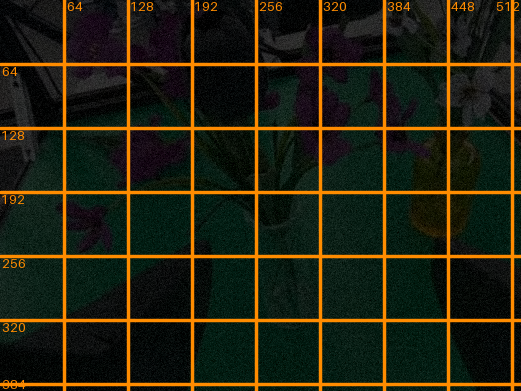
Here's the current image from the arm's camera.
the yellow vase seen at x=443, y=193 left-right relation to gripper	right
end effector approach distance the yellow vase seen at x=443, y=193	30 cm
